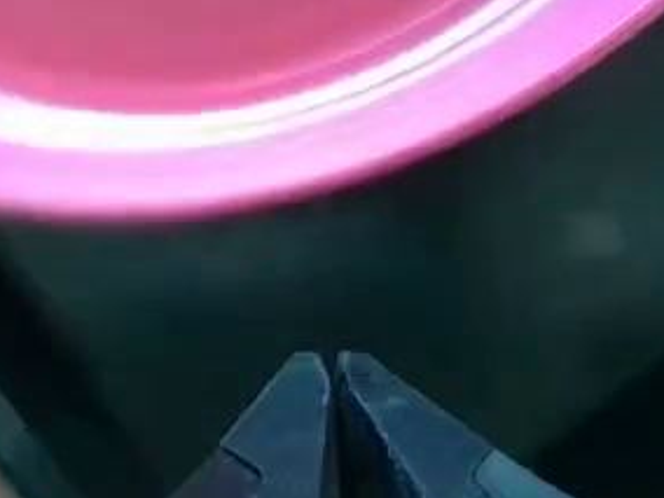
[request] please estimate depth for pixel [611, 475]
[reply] 5.5 in
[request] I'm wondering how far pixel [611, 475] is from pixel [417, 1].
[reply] 3.6 in
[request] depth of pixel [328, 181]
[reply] 5.1 in
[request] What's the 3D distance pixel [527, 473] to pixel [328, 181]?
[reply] 2.7 in
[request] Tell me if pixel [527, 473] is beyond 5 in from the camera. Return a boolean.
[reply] false
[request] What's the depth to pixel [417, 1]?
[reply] 5.4 in
